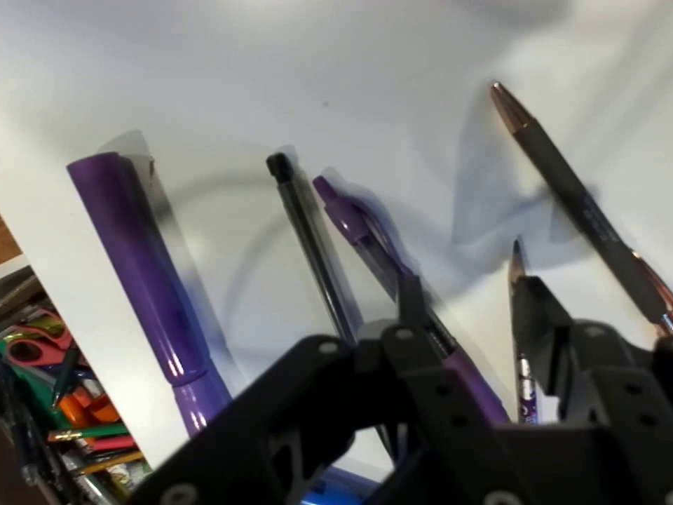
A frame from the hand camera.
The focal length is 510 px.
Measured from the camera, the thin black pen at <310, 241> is 20 centimetres away.
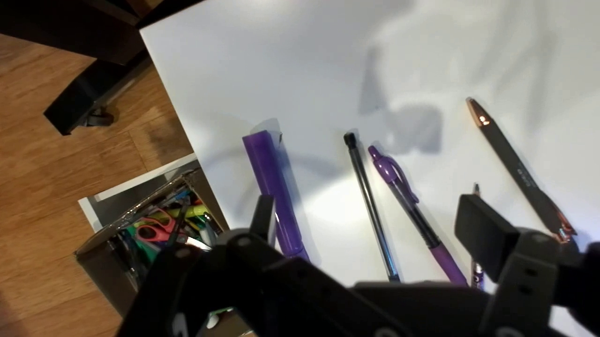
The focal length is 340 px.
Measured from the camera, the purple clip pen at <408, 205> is 25 centimetres away.
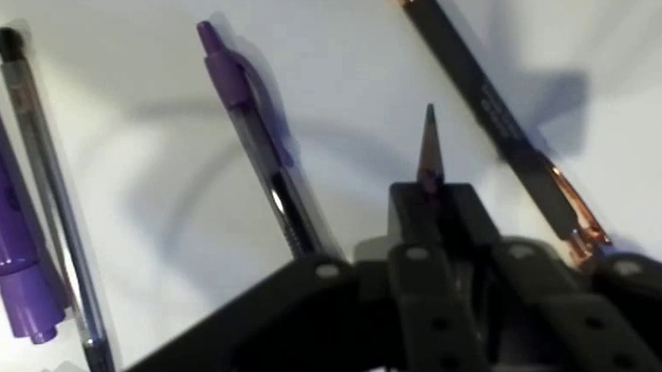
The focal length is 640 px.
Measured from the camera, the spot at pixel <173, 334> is 24 centimetres away.
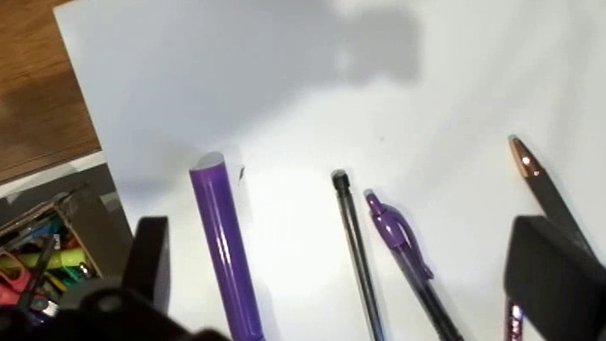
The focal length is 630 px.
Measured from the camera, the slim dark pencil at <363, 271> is 33 centimetres away.
